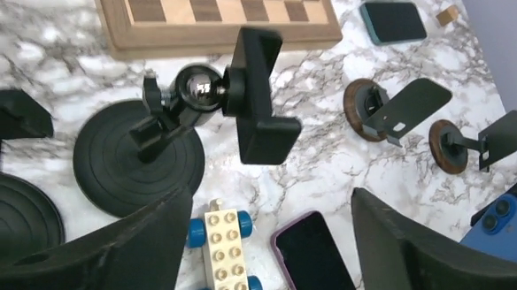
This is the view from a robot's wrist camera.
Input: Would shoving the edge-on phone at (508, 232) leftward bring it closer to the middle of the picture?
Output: yes
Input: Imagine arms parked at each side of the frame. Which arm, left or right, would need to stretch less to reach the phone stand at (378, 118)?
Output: right
